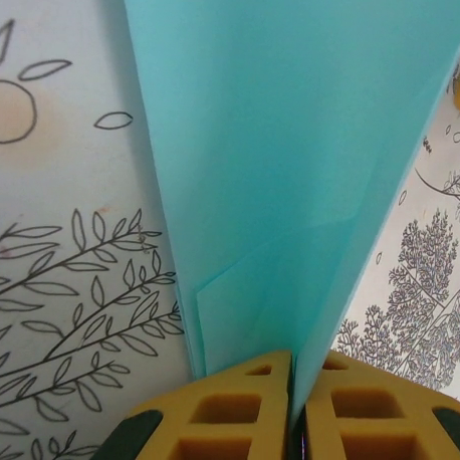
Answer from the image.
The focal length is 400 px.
vertical offset, wrist-cam image, gripper line to the light-blue paper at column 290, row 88
Answer in cm. Count down as positive.
-6.0
How far does the arm still need to advance before the fingertips are even with the light-blue paper? Answer in cm.
2.3
